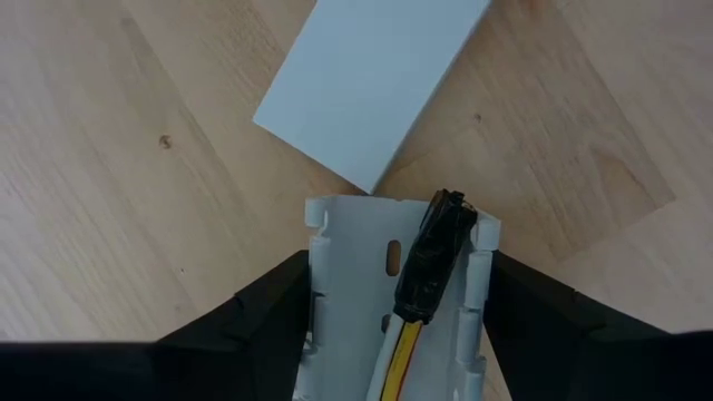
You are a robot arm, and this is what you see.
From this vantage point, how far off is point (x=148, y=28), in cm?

13.7 centimeters.

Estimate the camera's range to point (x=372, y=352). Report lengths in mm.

98 millimeters.

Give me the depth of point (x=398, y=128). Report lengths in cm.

10.9 centimeters.

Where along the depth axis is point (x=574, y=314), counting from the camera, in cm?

6.5 centimeters.

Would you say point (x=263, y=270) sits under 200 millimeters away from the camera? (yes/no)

Yes.

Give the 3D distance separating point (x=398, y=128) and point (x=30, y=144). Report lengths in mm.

154 millimeters.

